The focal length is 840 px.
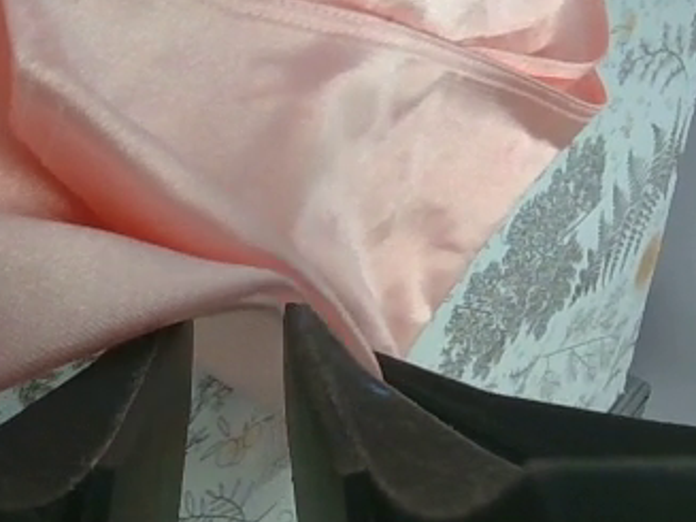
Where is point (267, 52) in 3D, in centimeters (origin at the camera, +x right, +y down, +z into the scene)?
(-1.9, -4.8, 19.0)

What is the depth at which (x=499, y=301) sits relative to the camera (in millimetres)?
376

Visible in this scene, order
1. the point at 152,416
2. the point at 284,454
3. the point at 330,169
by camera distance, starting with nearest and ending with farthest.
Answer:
the point at 152,416 < the point at 330,169 < the point at 284,454

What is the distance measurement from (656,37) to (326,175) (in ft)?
0.903

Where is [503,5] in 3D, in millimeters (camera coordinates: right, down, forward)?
(49, -82, 271)

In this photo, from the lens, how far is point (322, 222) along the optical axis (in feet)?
0.751

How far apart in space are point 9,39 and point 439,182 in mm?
165

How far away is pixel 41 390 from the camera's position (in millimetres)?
168

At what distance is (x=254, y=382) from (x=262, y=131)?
0.229ft

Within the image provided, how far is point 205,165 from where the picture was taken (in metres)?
0.184

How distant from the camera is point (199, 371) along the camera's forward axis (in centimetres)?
21.4

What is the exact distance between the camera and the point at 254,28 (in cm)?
18.5

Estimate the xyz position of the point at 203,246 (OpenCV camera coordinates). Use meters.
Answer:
(-0.028, -0.003, 0.161)

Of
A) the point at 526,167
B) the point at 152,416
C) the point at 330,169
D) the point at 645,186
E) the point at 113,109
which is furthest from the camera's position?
the point at 645,186

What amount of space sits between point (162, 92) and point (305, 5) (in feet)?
0.153

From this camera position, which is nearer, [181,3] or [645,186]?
[181,3]

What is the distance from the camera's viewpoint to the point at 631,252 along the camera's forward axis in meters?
0.534

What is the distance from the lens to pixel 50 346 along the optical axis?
0.129 metres

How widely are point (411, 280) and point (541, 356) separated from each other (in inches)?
7.84

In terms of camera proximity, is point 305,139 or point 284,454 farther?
point 284,454

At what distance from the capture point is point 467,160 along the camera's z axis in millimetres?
280

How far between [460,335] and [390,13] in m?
0.166

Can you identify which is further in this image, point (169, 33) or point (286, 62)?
point (286, 62)
